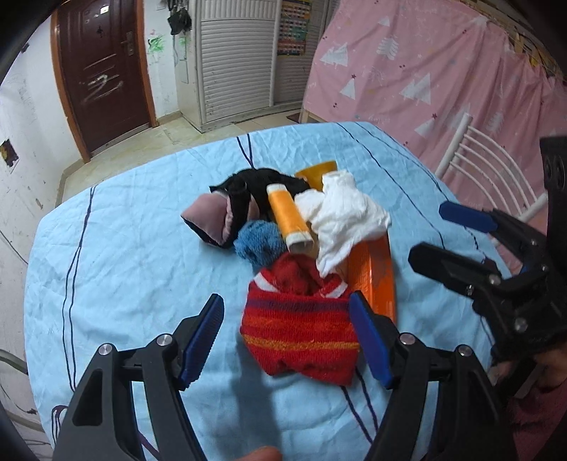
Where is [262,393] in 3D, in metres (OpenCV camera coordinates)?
(-0.013, 0.092, 0.108)

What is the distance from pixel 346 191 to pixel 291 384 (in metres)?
0.128

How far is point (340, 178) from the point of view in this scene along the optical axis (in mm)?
143

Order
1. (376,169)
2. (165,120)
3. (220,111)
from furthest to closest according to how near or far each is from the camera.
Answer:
(165,120) → (220,111) → (376,169)

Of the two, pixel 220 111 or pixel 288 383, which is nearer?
pixel 288 383

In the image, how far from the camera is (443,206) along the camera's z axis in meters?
0.154

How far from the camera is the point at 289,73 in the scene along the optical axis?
67.30 inches

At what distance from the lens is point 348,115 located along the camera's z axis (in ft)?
4.135

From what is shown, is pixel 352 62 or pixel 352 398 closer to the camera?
pixel 352 398

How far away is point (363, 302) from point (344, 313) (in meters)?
0.021

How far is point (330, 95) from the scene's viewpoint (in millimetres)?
1266

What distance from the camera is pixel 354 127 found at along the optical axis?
31.5cm

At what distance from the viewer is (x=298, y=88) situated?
1.938 meters

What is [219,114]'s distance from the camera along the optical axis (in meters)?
1.621

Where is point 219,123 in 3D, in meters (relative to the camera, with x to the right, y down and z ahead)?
(-0.588, -1.066, 1.695)

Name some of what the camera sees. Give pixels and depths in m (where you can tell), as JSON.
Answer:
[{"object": "blue sheet", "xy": [124, 248], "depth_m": 0.154}, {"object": "brown door", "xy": [103, 71]}]

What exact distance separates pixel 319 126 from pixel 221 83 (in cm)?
167.7

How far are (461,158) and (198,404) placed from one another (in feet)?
2.618
